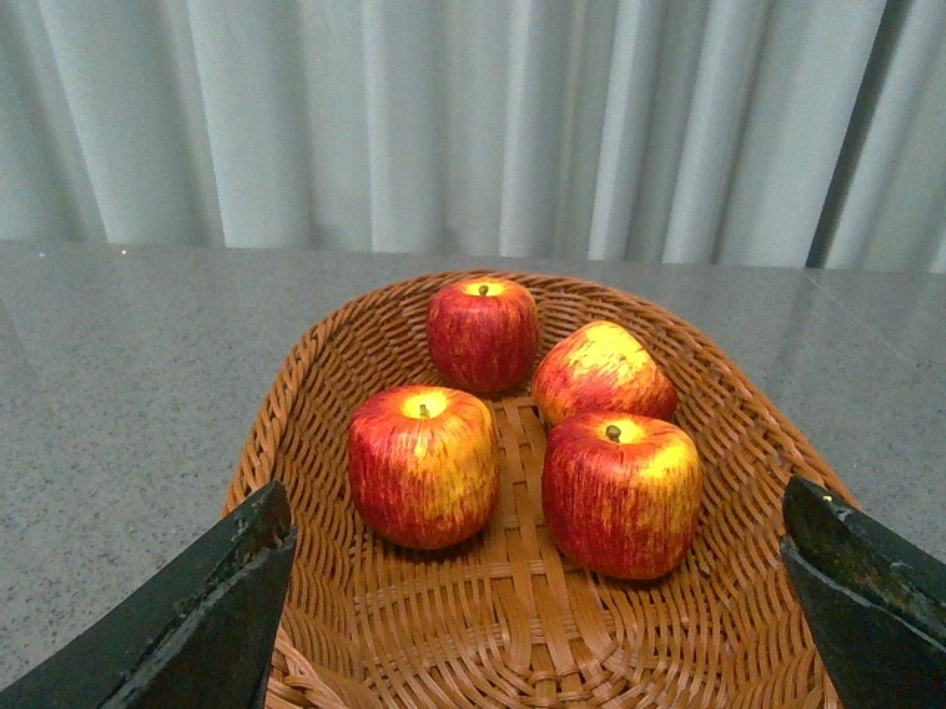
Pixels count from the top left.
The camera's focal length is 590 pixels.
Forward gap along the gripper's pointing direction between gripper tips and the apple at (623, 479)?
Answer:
95 mm.
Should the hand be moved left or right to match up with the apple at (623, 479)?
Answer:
Right.
